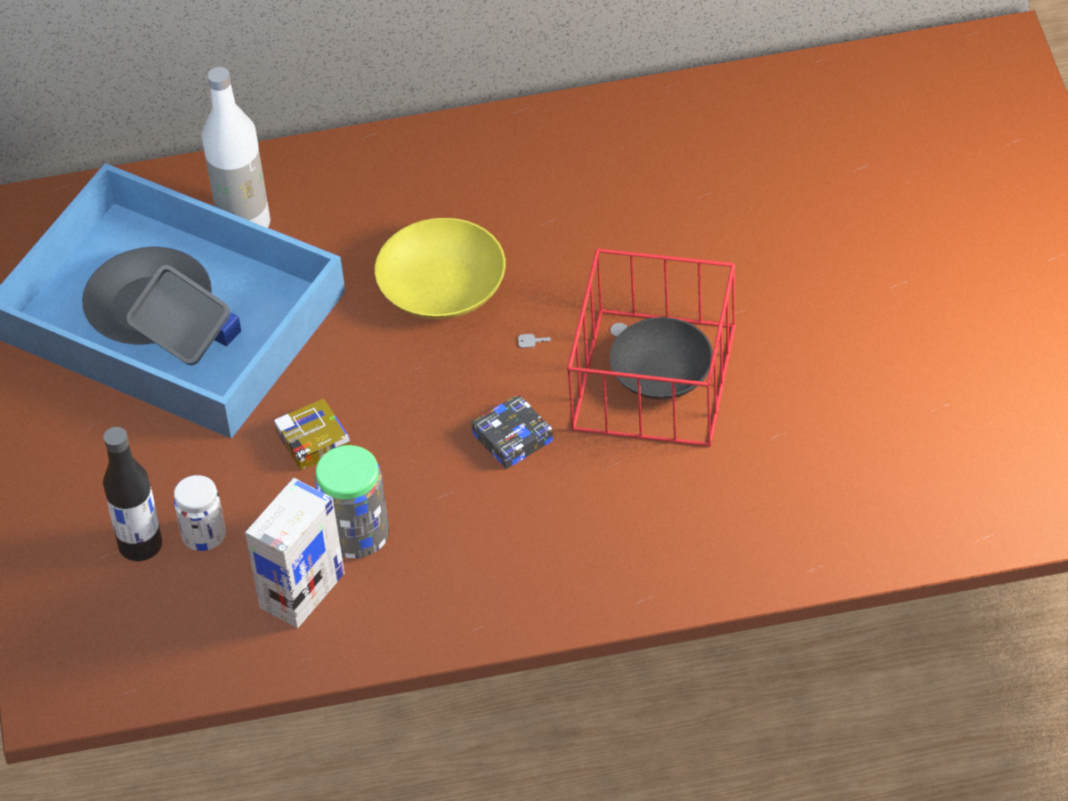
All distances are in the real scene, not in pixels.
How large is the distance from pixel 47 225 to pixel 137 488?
65.3cm

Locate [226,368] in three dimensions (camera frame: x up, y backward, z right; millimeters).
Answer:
(45, -4834, -429)

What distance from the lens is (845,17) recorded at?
522.4 cm

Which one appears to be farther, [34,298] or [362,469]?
[34,298]

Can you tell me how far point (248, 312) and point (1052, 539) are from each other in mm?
1176

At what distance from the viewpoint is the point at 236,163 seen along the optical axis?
4.865m

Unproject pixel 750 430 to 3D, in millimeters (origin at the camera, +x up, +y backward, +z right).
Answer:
(-41, -4718, 295)

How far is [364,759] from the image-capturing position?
543.1 centimetres

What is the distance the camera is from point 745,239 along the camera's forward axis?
4939 millimetres

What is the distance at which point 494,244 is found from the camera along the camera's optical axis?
16.098 ft

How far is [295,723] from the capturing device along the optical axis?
548.1 centimetres

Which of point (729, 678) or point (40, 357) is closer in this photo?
point (40, 357)

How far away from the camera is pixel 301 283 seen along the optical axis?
492.7 cm

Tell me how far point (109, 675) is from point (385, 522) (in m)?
0.417

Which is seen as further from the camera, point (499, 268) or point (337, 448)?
point (499, 268)

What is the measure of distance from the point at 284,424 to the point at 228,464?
0.094 metres

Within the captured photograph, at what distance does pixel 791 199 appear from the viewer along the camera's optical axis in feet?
16.351
